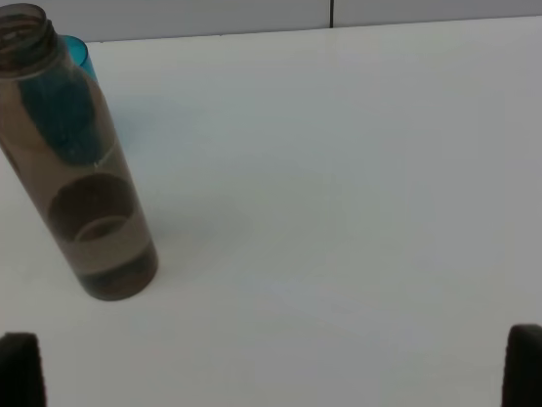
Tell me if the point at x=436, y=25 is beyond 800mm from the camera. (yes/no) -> No.
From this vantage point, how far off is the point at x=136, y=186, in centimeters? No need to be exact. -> Somewhere near 50cm.
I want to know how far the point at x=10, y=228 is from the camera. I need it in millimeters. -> I'd estimate 475mm.
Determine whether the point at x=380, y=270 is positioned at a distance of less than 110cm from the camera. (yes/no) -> Yes.
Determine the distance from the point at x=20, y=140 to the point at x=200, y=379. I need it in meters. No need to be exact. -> It's about 0.19m.
